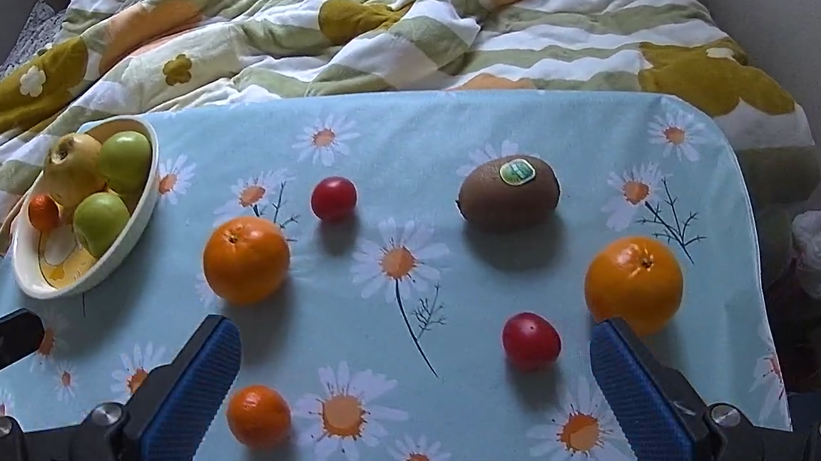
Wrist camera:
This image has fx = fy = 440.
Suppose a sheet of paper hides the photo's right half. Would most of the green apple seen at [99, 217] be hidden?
No
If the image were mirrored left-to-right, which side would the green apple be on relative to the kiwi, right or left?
Right
